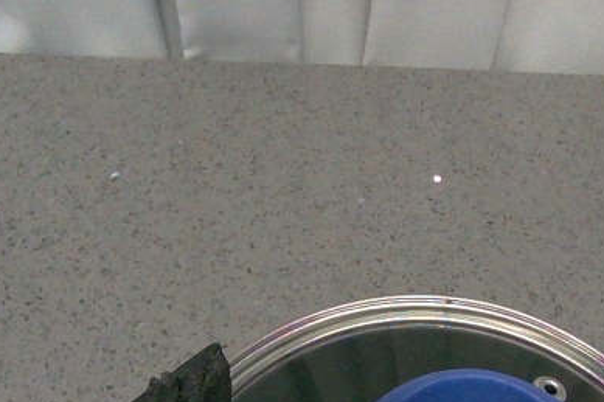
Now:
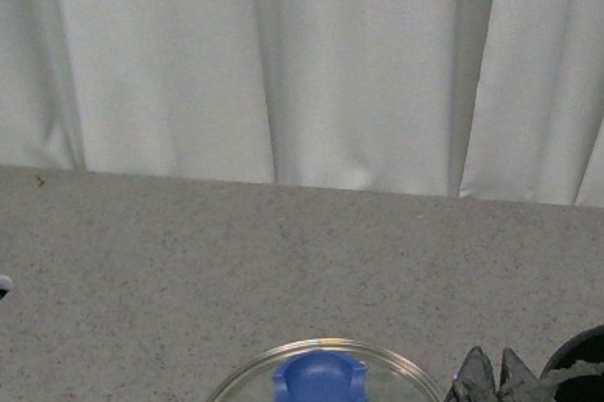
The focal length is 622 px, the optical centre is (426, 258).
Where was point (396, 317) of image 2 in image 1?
[23, 281]
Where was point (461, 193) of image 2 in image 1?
[187, 52]
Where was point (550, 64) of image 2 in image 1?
out of view
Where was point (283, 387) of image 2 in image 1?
out of view
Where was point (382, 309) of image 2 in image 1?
[0, 268]
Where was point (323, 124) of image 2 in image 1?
out of view
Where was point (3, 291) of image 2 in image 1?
out of view
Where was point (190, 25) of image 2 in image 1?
out of view
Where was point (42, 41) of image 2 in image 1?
out of view
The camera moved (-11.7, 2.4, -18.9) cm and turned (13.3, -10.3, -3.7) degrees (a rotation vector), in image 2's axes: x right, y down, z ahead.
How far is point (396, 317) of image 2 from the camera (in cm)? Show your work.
Same point in image 1: (23, 281)
Lens distortion: small
With the camera's turn undone = (23, 281) rotated by (-13.3, 10.3, 3.7) degrees = (153, 399)
Shift in x = 153 - 396 = -243 px
Pixels from centre = 153 - 426 = -273 px
Depth = (focal length * move right - pixels from centre * move ahead) / shift = (622 * (-11.7) - (-273) * (-18.9)) / (-243) = (-7277.4 - 5159.7) / (-243) = -12437.1 / (-243) = 51.2 cm
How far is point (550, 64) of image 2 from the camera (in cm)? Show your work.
Same point in image 1: out of view, so can't triangulate
Estimated depth ≈ 57.0 cm
